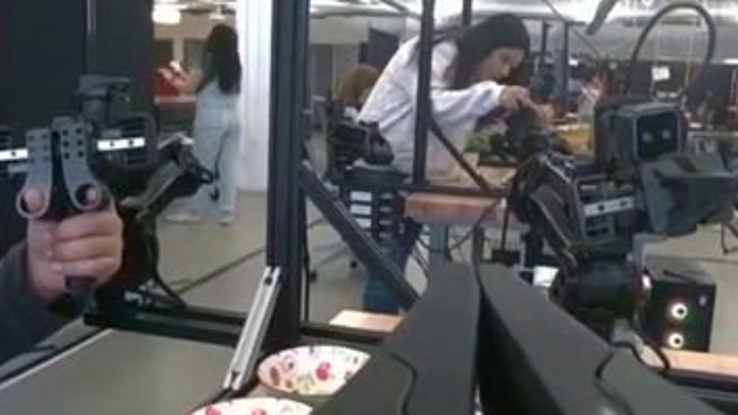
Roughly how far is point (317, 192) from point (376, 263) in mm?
110

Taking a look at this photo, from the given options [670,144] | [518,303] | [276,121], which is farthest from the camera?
[276,121]

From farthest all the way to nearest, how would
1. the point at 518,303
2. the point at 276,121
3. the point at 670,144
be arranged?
the point at 276,121 > the point at 670,144 > the point at 518,303

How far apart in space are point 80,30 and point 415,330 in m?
2.99

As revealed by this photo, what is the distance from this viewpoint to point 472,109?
2155mm

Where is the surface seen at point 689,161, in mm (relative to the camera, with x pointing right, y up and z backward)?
(267, 38, -556)

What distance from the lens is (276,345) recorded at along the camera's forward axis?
2.767 feet

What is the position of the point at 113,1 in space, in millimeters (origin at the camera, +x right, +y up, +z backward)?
(-1065, 867, -2933)

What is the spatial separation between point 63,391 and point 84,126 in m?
2.41

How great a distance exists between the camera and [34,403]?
8.536 feet

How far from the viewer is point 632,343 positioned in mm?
725

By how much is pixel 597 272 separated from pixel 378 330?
30.7 cm

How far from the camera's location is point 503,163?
7.339 feet

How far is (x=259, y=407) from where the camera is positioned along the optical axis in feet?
2.00

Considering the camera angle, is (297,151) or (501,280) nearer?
(501,280)

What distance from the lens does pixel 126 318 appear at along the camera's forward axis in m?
0.96

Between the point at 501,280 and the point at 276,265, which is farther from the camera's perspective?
the point at 276,265

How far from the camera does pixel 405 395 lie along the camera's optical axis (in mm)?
65

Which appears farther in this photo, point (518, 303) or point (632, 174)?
point (632, 174)

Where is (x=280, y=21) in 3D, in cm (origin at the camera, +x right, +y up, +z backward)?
(-10.1, 21.4, -79.6)

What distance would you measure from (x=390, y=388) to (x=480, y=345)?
0.082 ft

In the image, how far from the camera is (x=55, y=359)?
298.2 cm

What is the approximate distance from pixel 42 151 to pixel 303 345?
0.41 meters
